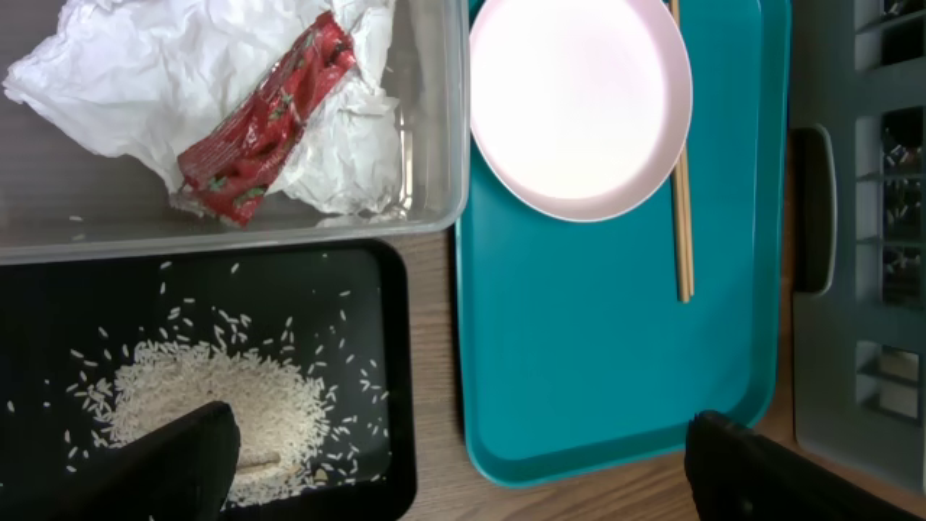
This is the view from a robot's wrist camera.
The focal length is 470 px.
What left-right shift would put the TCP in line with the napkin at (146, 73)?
0.174 metres left
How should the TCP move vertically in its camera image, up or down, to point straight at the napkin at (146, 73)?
up
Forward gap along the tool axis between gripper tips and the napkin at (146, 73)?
0.203 metres
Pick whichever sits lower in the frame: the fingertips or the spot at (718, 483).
the spot at (718, 483)
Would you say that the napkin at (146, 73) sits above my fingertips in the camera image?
yes
